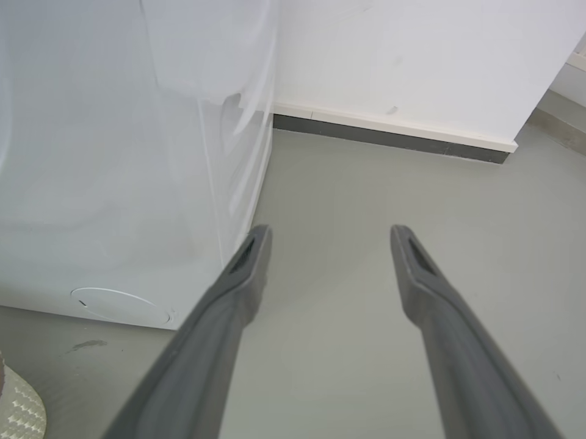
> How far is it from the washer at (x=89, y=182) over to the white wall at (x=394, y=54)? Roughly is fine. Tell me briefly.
Close to 68 centimeters.
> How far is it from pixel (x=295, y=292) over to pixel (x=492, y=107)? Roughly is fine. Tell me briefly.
Close to 68 centimeters.
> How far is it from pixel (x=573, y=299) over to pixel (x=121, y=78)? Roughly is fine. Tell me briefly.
Close to 78 centimeters.
